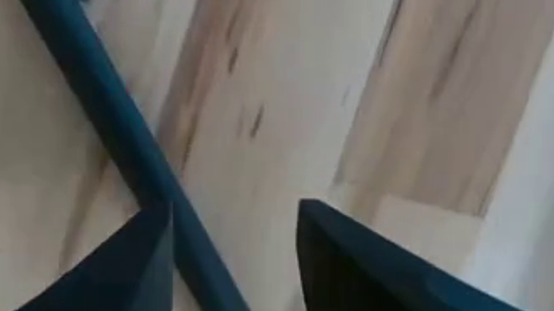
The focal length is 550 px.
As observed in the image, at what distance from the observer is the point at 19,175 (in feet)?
0.362

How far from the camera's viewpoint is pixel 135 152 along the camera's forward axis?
0.372ft

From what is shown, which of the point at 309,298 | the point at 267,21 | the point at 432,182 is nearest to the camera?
the point at 309,298

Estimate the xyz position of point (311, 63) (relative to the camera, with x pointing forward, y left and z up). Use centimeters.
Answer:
(12.6, -0.7, 2.1)

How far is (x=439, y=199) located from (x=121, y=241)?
3.49 inches

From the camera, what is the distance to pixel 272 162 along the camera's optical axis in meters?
0.128

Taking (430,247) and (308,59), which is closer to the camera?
(308,59)

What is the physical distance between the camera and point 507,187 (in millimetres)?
149

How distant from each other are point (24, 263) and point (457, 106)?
108mm

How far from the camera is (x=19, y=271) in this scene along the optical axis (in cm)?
11.4

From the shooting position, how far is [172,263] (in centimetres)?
9.1

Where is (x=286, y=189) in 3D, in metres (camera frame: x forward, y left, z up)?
(0.130, -0.002, -0.008)

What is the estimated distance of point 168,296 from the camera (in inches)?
3.66

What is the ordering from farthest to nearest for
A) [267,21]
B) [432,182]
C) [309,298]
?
[432,182]
[267,21]
[309,298]

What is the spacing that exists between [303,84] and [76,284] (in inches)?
2.93

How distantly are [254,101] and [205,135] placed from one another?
0.53 inches

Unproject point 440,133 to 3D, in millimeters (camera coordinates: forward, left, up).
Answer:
(140, -39, 6)

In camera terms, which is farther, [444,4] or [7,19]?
[444,4]

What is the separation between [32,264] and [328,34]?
0.084m

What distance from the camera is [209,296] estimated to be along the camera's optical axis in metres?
0.127

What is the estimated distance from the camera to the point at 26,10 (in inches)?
4.09

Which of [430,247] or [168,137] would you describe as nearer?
[168,137]

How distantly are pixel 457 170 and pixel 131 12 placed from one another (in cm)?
8.8
